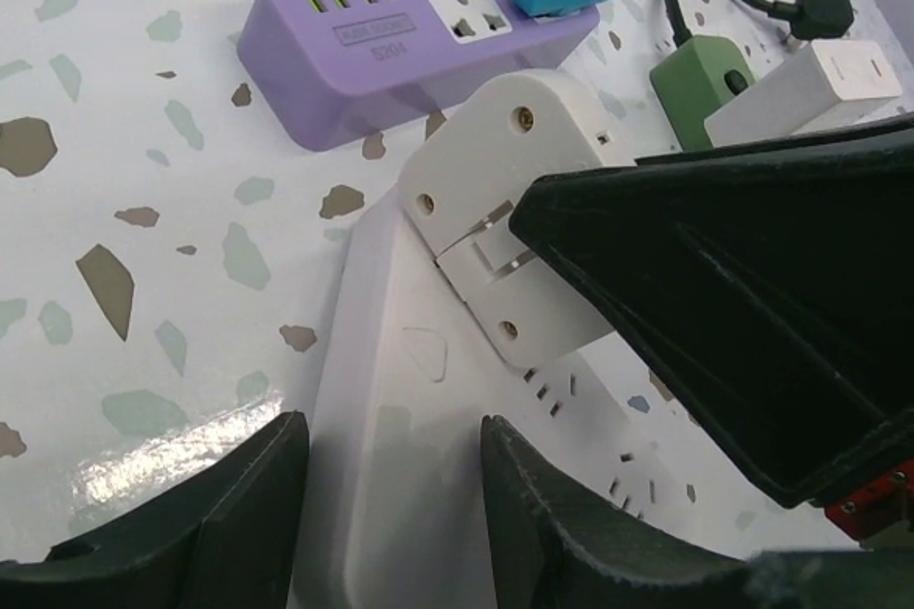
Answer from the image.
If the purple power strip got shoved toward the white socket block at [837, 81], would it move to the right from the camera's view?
yes
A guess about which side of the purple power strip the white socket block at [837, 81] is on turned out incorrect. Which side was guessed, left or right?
left
